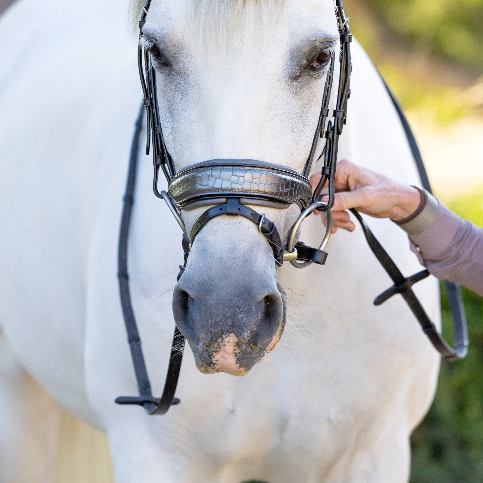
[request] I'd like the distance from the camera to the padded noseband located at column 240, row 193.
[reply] Somewhere near 123 cm.
